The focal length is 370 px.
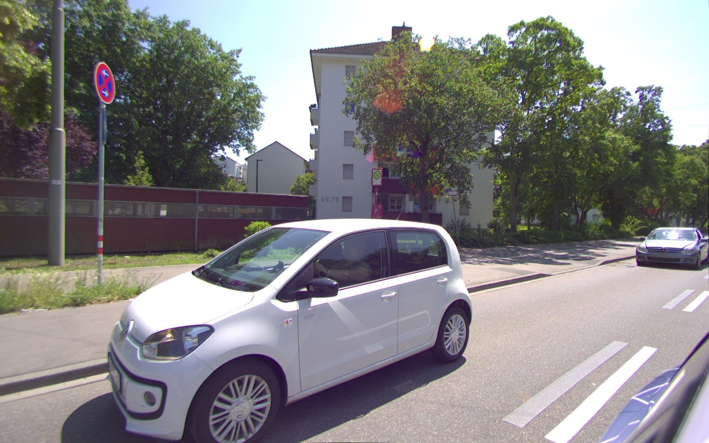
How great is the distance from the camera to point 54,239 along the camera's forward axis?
10.1m

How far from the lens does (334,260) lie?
4.49 meters

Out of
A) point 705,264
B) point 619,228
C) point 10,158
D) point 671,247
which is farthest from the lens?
point 619,228

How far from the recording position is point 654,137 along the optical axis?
31366mm

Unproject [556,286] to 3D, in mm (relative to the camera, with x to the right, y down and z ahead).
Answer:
(4899, 1576, 8674)

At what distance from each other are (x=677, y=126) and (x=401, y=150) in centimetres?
2708

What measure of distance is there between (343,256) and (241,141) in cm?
4778

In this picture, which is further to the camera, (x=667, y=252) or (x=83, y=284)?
(x=667, y=252)

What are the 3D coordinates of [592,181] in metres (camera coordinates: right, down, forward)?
(21.79, -3.08, 32.95)

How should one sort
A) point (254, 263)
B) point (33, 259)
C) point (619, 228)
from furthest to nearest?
point (619, 228)
point (33, 259)
point (254, 263)

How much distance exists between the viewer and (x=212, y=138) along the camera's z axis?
41823 mm

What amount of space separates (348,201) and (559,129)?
15970 millimetres

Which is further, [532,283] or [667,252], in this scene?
[667,252]

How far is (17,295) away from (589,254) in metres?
18.1

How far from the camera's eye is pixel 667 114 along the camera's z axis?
108ft

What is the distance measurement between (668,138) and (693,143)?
99.8 ft

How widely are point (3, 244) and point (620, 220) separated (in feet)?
138

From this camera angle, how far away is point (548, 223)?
1099 inches

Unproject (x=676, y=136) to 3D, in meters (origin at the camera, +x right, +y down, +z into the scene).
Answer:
(29.11, -6.96, 32.67)

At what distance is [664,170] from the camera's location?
3182cm

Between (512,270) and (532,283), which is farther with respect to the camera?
(512,270)

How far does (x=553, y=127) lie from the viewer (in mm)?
21165

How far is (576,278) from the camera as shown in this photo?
9841 mm
